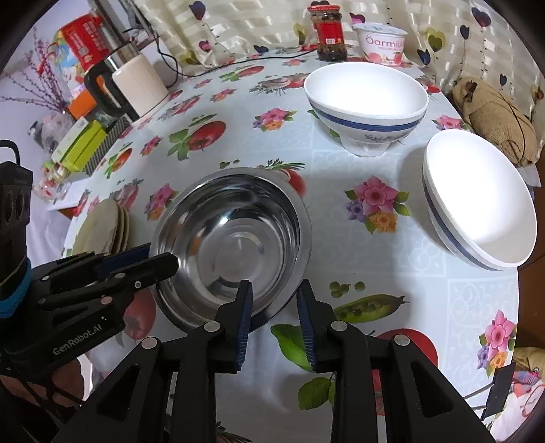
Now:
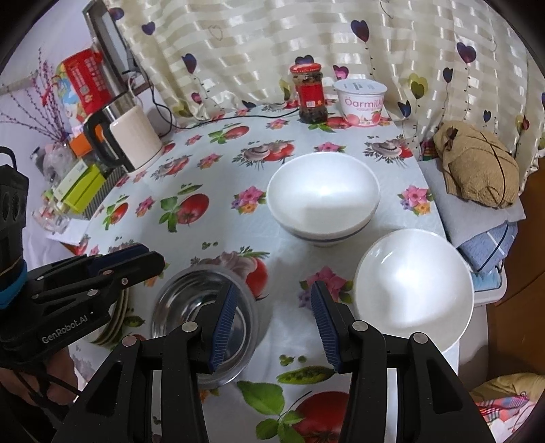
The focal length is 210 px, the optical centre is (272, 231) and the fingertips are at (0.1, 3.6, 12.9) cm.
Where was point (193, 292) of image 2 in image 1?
[212, 207]
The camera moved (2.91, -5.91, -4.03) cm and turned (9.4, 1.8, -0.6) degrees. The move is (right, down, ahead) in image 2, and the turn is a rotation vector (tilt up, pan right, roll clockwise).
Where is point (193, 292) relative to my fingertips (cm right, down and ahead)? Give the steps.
Match in image 1: (212, 207)
Lens distortion: too large to triangulate
Estimated depth ≈ 21.5 cm
Right of the camera ≈ -8.8 cm
Down from the camera ≈ 6.7 cm
From the fingertips = (right, down, depth) - fingertips = (-8.8, 6.7, 21.5) - (0.1, 3.6, 12.9) = (-8.9, 3.1, 8.6) cm
If I closed now, would that point be between the fingertips? no
